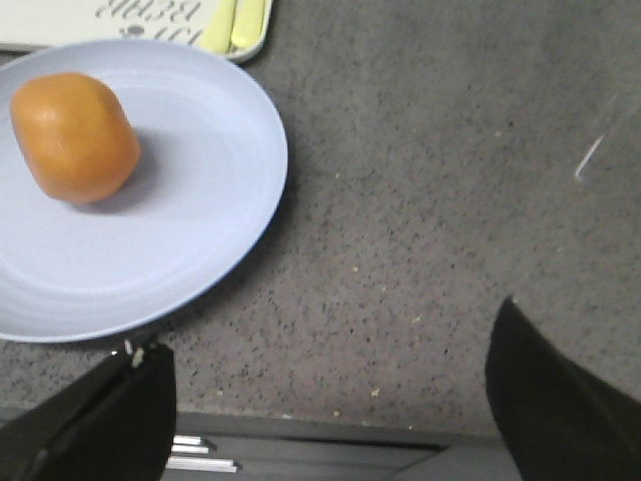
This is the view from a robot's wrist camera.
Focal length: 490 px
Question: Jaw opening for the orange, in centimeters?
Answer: I'd put it at 6 cm.

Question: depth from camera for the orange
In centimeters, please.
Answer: I'd estimate 25 cm.

